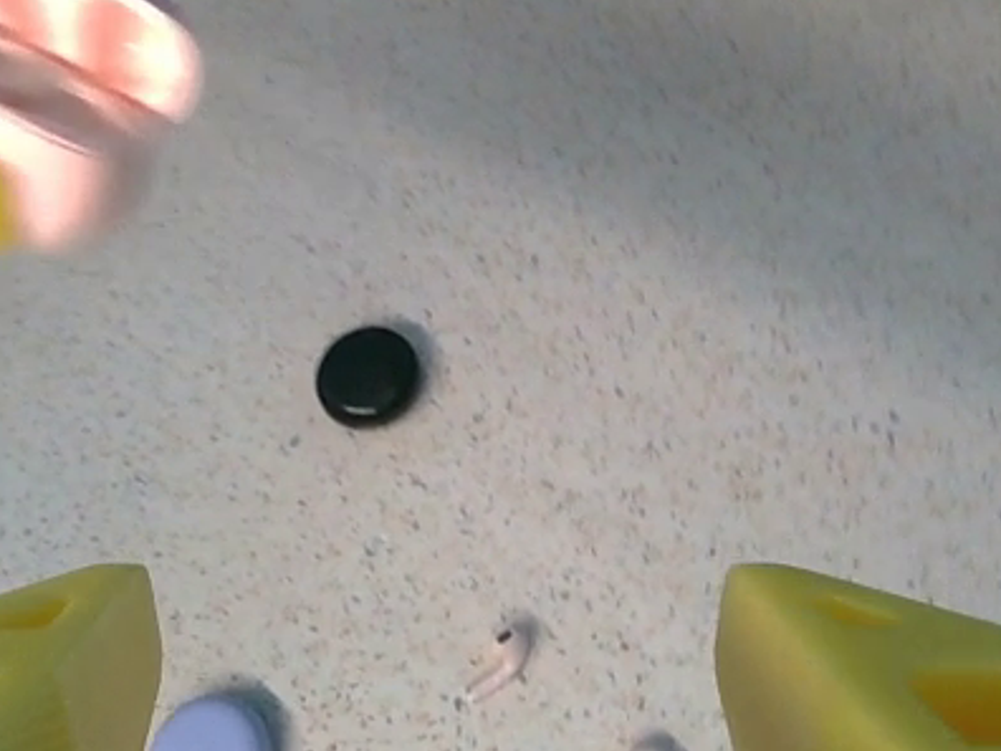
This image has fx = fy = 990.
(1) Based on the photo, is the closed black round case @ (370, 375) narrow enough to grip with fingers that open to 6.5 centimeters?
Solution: yep
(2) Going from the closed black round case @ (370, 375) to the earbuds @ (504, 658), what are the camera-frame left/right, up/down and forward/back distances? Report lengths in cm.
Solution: right 5.5, down 9.9, back 6.9
